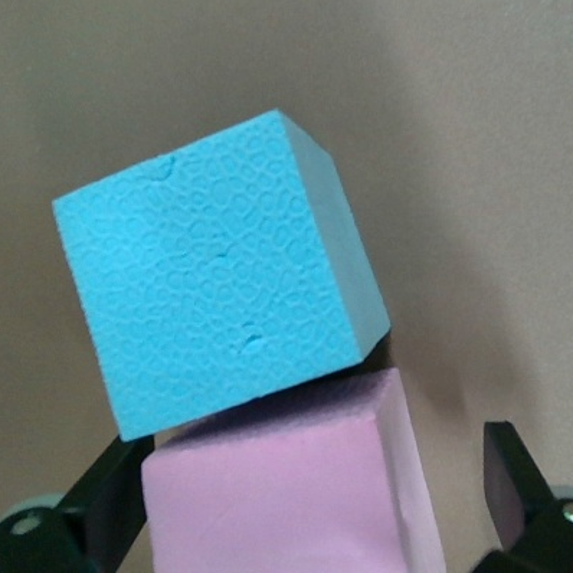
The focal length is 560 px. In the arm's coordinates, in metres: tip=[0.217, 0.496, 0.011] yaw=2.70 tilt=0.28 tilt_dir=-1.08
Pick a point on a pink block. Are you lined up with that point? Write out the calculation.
Pink block: pixel (280, 501)
Spot straight below the gripper: (320, 432)
Offset right in the picture ≈ 0.003 m
Offset up in the picture ≈ -0.002 m
Picture right, in the arm's axes = (cos(yaw), sin(yaw)) = (cos(2.70), sin(2.70)) = (-0.904, 0.427)
Picture up, in the arm's axes = (-sin(yaw), cos(yaw)) = (-0.427, -0.904)
Move = offset right × picture right + offset up × picture up = 0.003 × (-0.904, 0.427) + (-0.002) × (-0.427, -0.904) = (-0.002, 0.003) m
Goal = tip + move = (0.217, 0.496) + (-0.002, 0.003) = (0.215, 0.499) m
Length of the move = √((-0.002)² + 0.003²) = 0.004 m
Lined up (within 0.02 m)? 0.004 < 0.02, so yes
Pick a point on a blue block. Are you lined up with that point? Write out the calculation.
Blue block: pixel (218, 292)
Spot straight below the gripper: (320, 432)
Offset right in the picture ≈ -0.011 m
Offset up in the picture ≈ 0.045 m
Picture right, in the arm's axes = (cos(yaw), sin(yaw)) = (cos(2.70), sin(2.70)) = (-0.904, 0.427)
Picture up, in the arm's axes = (-sin(yaw), cos(yaw)) = (-0.427, -0.904)
Move = offset right × picture right + offset up × picture up = -0.011 × (-0.904, 0.427) + 0.045 × (-0.427, -0.904) = (-0.009, -0.045) m
Goal = tip + move = (0.217, 0.496) + (-0.009, -0.045) = (0.208, 0.451) m
Length of the move = √((-0.009)² + (-0.045)²) = 0.046 m
Lined up (within 0.02 m)? 0.046 ≥ 0.02, so no
